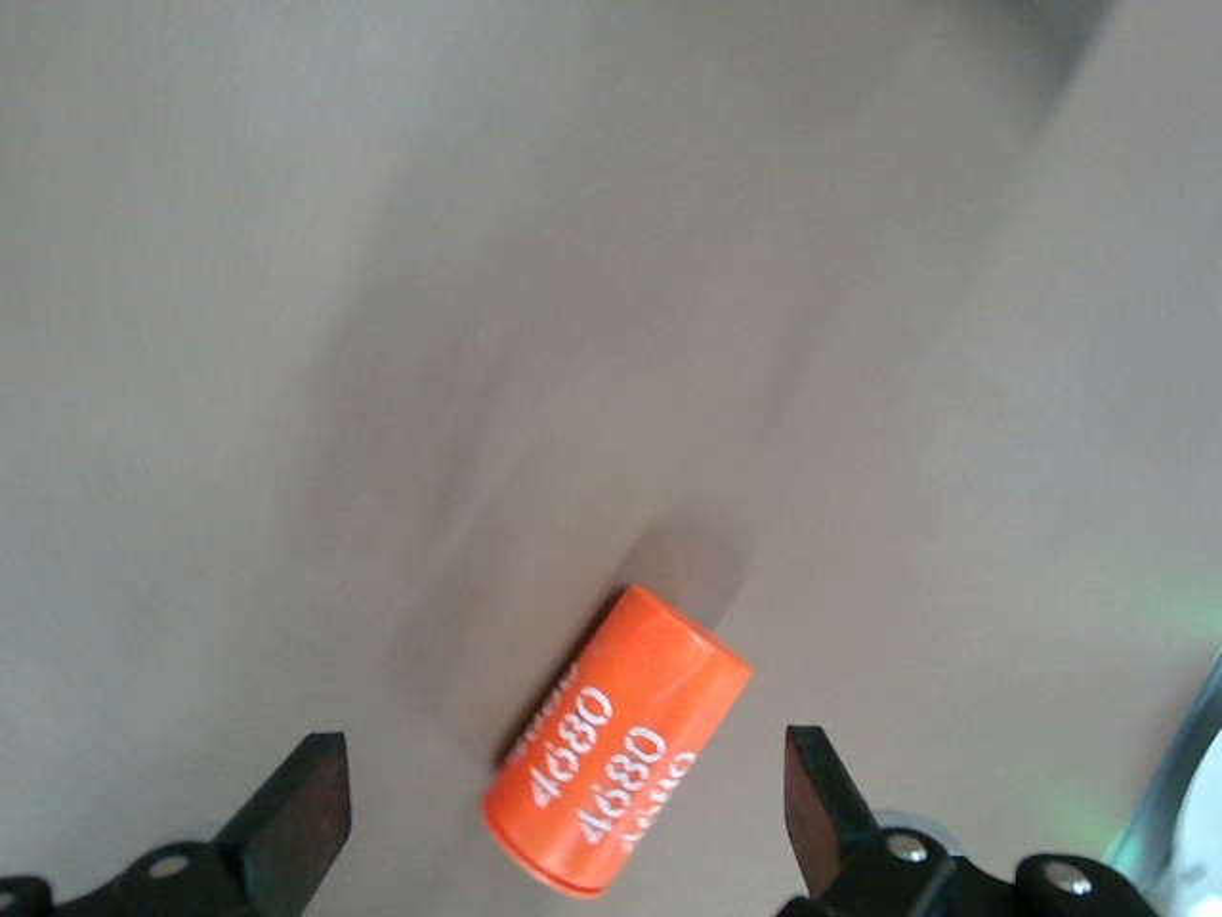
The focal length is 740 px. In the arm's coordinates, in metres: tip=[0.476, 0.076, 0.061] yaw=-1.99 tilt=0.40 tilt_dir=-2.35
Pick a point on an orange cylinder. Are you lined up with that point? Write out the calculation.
Orange cylinder: at (600, 759)
Where the gripper would land: (499, 623)
Gap right in the image ≈ 0.018 m
Gap up in the image ≈ -0.029 m
Image right, in the arm's axes = (cos(yaw), sin(yaw)) = (cos(-1.99), sin(-1.99)) = (-0.407, -0.913)
Image up, in the arm's axes = (-sin(yaw), cos(yaw)) = (0.913, -0.407)
Move = gap right × image right + gap up × image up = 0.018 × (-0.407, -0.913) + (-0.029) × (0.913, -0.407) = (-0.034, -0.005) m
Target = tip + move = (0.476, 0.076) + (-0.034, -0.005) = (0.442, 0.071) m
Length of the move = √((-0.034)² + (-0.005)²) = 0.034 m
Lined up (within 0.02 m)? 0.034 ≥ 0.02, so no
